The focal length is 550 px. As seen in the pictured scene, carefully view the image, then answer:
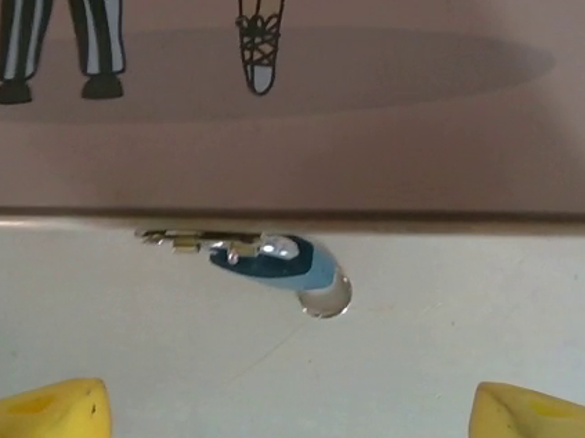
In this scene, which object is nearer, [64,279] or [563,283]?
[563,283]

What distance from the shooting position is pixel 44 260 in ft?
0.581

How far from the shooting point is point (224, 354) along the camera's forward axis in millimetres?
168

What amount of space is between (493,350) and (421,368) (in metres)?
0.021

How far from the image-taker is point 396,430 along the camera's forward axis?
0.524 ft

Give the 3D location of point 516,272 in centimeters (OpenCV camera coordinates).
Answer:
(6.2, 1.5, 15.2)

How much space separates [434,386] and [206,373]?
0.069 meters

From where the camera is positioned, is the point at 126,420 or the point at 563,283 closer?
the point at 563,283

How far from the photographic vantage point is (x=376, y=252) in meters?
0.158

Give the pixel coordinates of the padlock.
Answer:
(284, 263)

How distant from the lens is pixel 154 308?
0.561 feet

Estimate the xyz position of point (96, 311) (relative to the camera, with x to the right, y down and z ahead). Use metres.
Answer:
(-0.064, 0.030, 0.175)

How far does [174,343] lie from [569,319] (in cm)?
11.5

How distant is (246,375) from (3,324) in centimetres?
8.6

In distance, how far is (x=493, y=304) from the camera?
6.04 inches

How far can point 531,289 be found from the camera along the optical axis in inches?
5.96

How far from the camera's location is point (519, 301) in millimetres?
152
